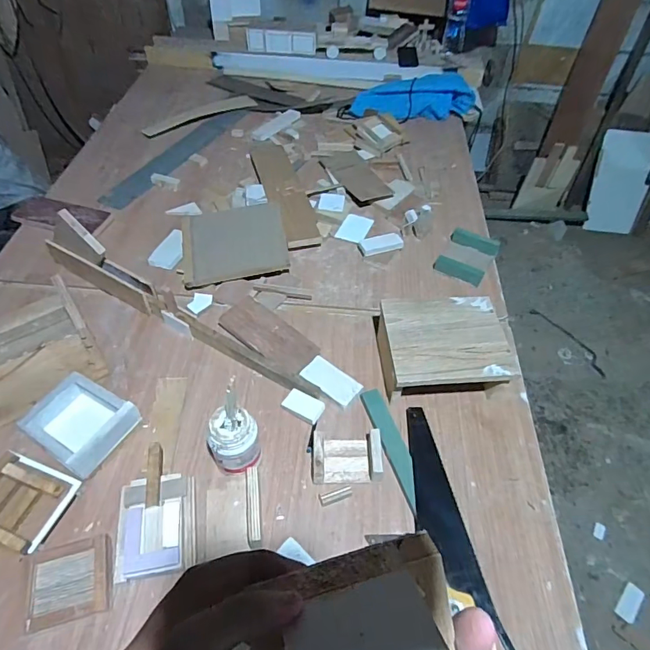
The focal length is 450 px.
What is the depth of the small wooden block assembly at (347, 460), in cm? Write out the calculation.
Endpoints: (310, 457), (383, 457)
Actual size ≈ 12.6 cm
Apparent size = 383 - 310 = 73 px
Distance = focal length · actual size / apparent size = 450 · 12.6 / 73 = 77.7 cm
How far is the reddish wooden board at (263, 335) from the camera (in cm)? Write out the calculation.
Endpoints: (229, 308), (309, 363)
Actual size ≈ 20.2 cm
Apparent size = √((309 - 229)² + (363 - 308)²) = 97 px
Distance = focal length · actual size / apparent size = 450 · 20.2 / 97 = 93.7 cm
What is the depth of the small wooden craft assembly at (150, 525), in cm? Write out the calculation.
Endpoints: (156, 442), (156, 575)
Actual size ≈ 20.9 cm
Apparent size = 575 - 442 = 133 px
Distance = focal length · actual size / apparent size = 450 · 20.9 / 133 = 70.7 cm
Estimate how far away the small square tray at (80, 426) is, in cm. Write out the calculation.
Endpoints: (129, 401), (66, 469)
Actual size ≈ 16.1 cm
Apparent size = √((129 - 66)² + (469 - 401)²) = 93 px
Distance = focal length · actual size / apparent size = 450 · 16.1 / 93 = 77.9 cm
